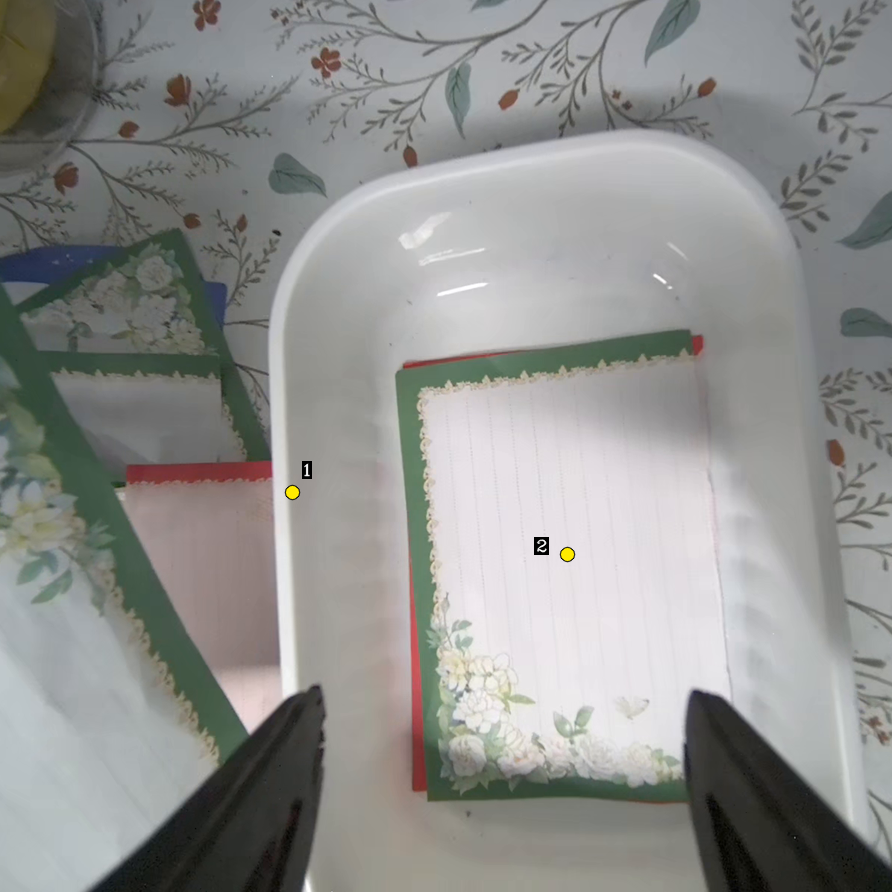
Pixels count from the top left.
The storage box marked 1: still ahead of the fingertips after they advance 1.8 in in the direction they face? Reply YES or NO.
YES.
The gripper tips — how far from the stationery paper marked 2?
4.4 in.
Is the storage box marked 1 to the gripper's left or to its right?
Left.
